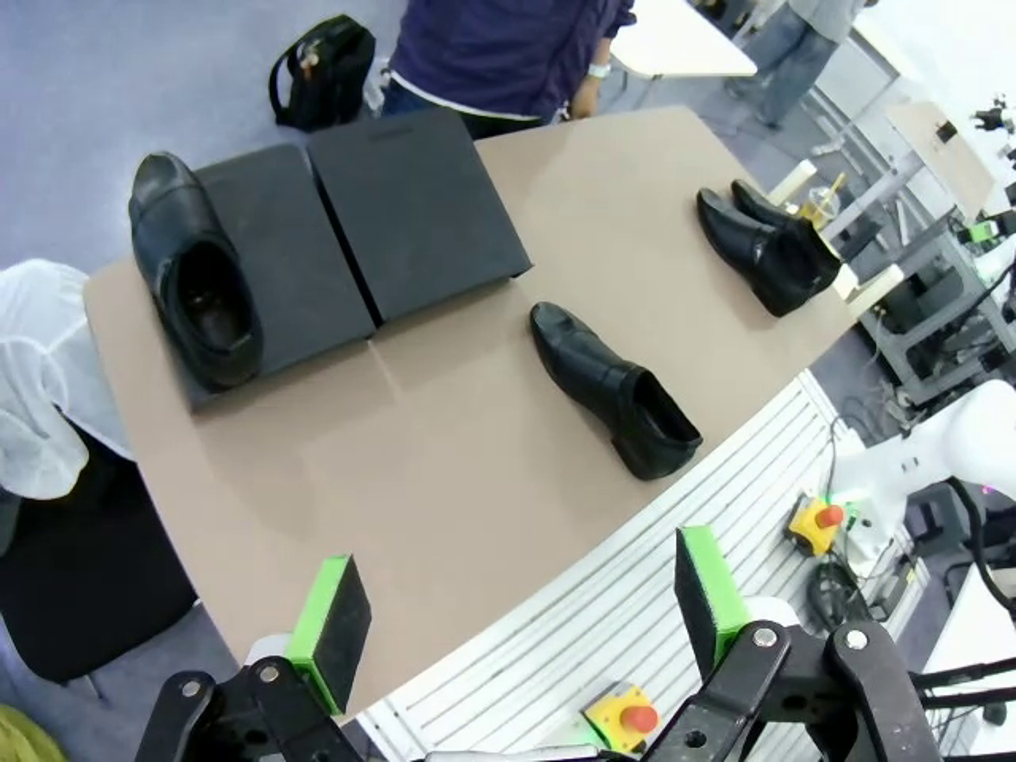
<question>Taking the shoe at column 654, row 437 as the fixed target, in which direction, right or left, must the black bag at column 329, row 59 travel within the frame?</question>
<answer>right</answer>
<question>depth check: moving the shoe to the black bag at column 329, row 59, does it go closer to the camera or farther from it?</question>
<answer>farther</answer>
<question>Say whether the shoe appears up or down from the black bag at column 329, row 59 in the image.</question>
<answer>down</answer>
